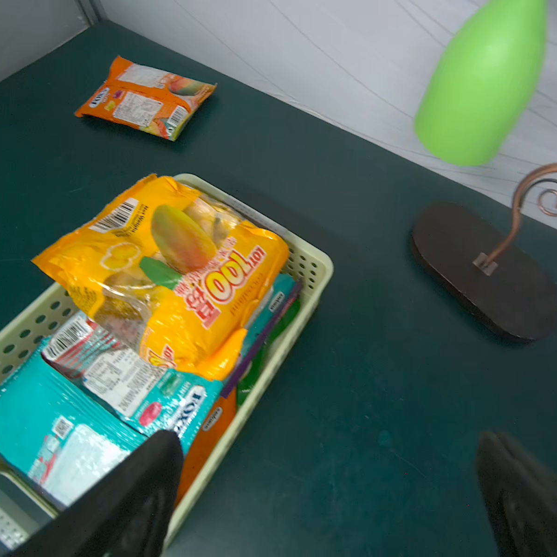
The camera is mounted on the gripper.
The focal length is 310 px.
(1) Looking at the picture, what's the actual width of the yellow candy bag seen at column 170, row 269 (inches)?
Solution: 7 inches.
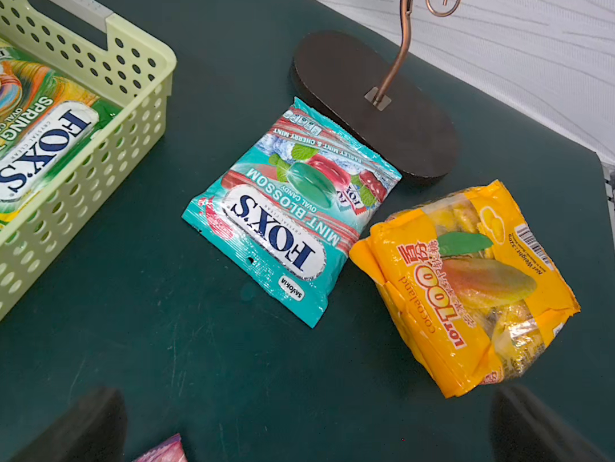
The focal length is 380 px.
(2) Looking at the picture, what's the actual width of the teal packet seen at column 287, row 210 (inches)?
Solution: 5 inches.
